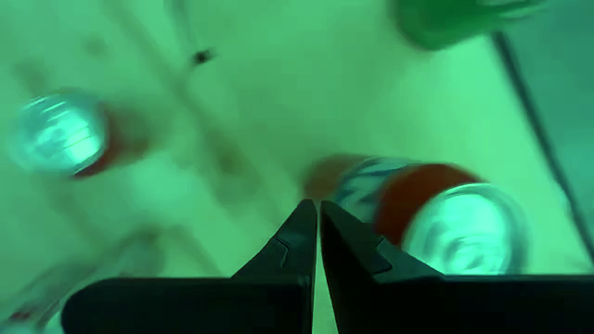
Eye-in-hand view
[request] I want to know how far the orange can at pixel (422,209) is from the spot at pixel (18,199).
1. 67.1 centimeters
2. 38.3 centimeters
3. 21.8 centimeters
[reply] 2.
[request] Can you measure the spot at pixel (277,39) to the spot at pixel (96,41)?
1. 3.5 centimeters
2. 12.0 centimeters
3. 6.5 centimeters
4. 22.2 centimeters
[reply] 4.
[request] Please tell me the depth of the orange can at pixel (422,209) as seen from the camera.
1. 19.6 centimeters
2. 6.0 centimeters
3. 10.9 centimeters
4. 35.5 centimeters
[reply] 3.
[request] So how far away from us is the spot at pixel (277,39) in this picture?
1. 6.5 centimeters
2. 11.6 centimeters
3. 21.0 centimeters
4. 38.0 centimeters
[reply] 3.
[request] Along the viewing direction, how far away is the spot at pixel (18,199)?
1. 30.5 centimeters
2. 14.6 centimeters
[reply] 1.
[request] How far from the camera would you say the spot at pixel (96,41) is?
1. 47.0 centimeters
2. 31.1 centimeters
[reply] 2.
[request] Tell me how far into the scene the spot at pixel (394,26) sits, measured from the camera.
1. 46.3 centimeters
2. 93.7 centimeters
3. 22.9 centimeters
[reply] 3.
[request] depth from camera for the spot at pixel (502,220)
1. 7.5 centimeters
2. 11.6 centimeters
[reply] 2.
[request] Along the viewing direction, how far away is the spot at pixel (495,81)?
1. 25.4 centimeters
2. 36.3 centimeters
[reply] 1.
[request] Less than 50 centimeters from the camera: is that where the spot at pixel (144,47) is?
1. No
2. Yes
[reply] 2.
